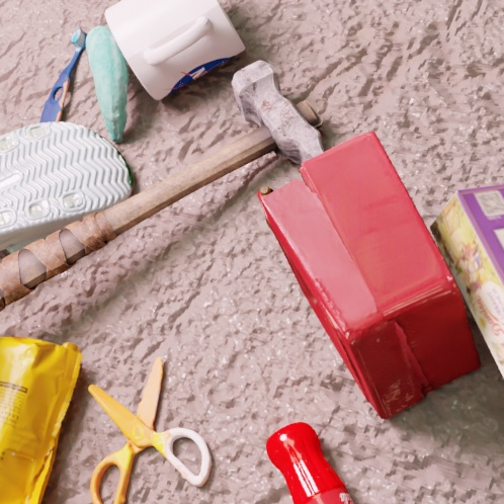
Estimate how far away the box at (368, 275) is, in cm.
59.6
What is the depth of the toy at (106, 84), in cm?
83.5
